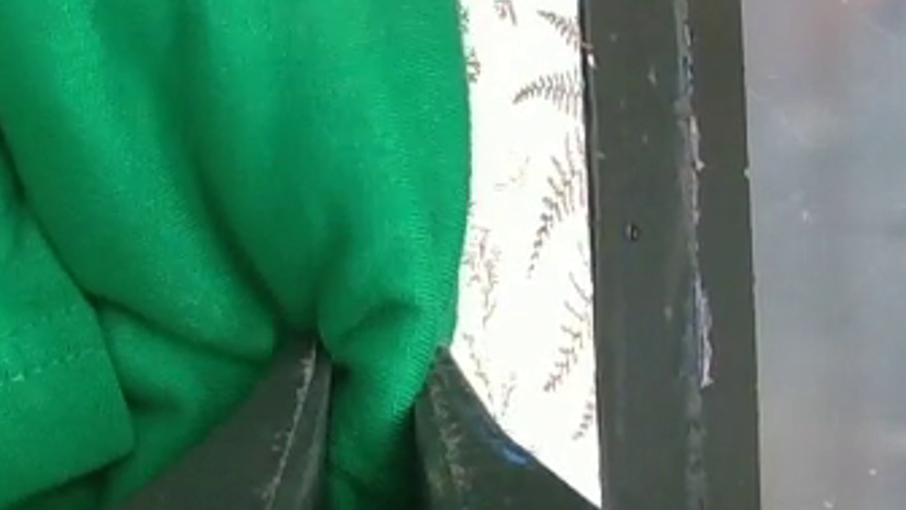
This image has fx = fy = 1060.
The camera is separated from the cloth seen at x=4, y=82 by 13.5 cm.
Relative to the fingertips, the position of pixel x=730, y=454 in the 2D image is lower.
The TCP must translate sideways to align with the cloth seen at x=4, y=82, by 4.7 cm to the left.
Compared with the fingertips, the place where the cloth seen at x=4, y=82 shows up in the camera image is higher.
